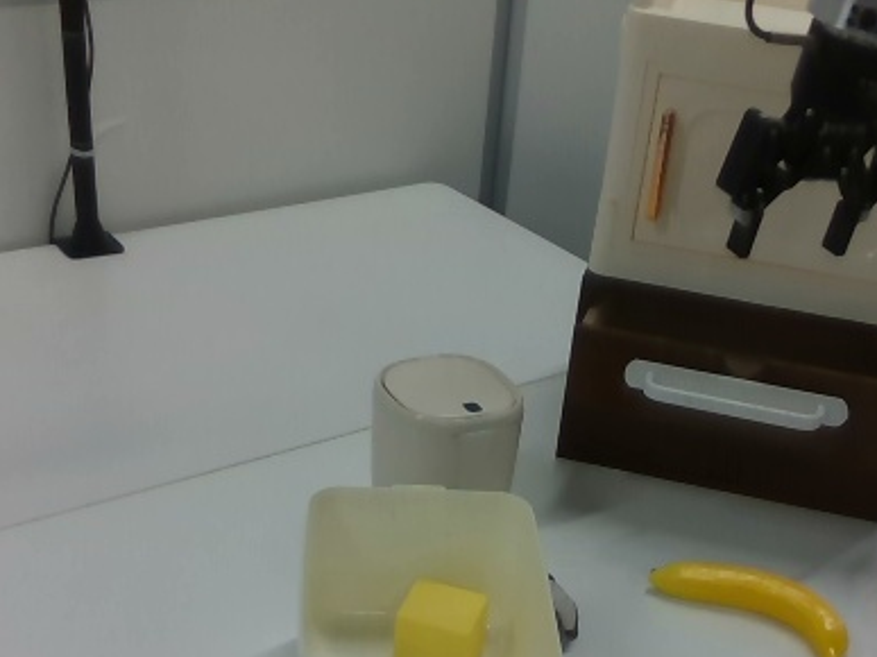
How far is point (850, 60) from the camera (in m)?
0.931
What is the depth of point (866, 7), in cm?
90.5
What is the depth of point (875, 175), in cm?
105.0
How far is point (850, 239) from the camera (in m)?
1.054
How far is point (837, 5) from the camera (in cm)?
91.7
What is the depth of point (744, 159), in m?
0.973
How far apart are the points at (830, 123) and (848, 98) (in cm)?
3.3
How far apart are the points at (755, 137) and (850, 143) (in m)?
0.078
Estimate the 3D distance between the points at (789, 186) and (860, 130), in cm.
6.6
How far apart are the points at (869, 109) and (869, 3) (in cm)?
7.3
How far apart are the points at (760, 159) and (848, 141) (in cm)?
7.5
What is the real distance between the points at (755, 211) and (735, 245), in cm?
2.9
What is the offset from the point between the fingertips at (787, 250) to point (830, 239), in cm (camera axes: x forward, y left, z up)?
1.9, -3.8, 1.2
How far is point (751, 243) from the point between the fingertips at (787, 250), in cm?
4.9
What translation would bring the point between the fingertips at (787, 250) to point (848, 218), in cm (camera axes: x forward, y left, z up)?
-0.1, -4.6, 2.4
